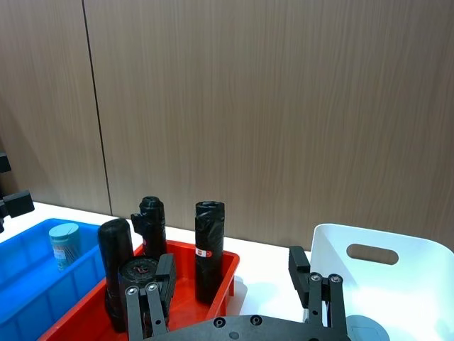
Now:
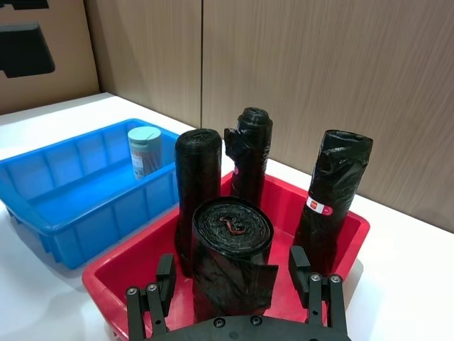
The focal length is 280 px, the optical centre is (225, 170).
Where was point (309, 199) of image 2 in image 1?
[196, 249]
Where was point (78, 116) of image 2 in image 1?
out of view
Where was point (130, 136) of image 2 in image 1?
[51, 235]
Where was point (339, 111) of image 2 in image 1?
[213, 184]
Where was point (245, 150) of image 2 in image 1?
[147, 226]
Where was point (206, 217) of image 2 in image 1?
[125, 269]
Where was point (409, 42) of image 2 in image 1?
[240, 138]
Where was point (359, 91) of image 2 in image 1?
[221, 170]
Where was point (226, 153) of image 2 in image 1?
[135, 231]
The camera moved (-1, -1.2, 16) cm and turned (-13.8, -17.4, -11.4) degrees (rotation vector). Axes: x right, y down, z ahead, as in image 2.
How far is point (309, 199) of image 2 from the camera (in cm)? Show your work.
In image 1: (196, 249)
Lens distortion: small
Without the rotation = (196, 249) rotated by (13.8, 17.4, 11.4) degrees = (273, 181)
Parallax in x = 273 − 309 = -36 px
Pixels from centre = 273 − 225 = 48 px
Depth = (focal length × move right − pixels from centre × move ahead) ÷ parallax = (280 × (-1) − 48 × 16) ÷ (-36) = (-280 − 768) ÷ (-36) = -1048 ÷ (-36) = 29.1 cm
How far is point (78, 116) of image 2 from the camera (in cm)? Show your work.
In image 1: out of view, so can't triangulate
Estimated depth ≈ 68.5 cm
